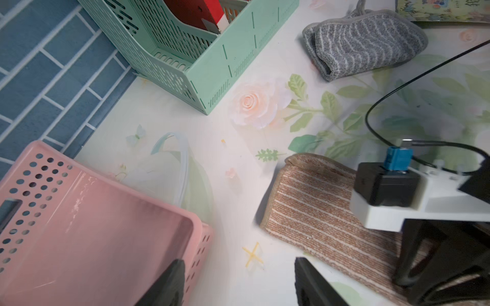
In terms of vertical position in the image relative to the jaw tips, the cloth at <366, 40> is further up.
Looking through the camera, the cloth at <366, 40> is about 288 mm away.
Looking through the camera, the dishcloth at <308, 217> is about 231 mm away.
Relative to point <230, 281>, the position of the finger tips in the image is higher.
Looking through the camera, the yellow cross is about 229 mm away.
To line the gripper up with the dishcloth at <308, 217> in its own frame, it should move 91 mm right and 82 mm down.
